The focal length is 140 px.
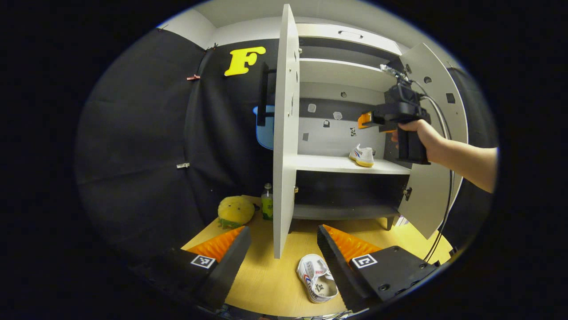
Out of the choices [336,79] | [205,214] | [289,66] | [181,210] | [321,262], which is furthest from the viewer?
[205,214]

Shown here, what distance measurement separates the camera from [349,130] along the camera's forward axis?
65.6cm

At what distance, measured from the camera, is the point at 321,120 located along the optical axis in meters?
0.675

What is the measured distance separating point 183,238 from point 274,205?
97.9 cm

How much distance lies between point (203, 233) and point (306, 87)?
922mm

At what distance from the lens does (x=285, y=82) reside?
0.573ft

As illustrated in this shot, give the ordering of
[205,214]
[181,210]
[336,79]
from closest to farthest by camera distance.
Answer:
[336,79], [181,210], [205,214]

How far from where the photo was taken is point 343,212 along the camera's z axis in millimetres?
460

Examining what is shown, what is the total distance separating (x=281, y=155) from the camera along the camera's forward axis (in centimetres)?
19.8

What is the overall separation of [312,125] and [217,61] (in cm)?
93.3

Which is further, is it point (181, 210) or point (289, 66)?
point (181, 210)

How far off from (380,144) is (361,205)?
388 millimetres

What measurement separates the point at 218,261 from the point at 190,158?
927mm

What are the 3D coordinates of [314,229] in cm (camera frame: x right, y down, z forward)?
(13.4, 33.1, 53.2)

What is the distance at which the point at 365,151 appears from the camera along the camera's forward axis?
457 mm

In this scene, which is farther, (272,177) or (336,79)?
(272,177)

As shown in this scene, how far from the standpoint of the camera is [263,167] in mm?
846

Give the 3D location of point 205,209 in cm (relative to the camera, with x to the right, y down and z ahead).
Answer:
(-56.2, 39.8, 86.6)

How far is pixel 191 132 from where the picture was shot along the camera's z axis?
77.6 cm

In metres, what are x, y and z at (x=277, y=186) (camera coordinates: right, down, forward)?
(-0.009, 0.044, 0.211)

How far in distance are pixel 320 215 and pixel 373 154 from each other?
47.8cm

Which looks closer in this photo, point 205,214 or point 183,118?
point 183,118

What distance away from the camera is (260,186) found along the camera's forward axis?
0.870 meters
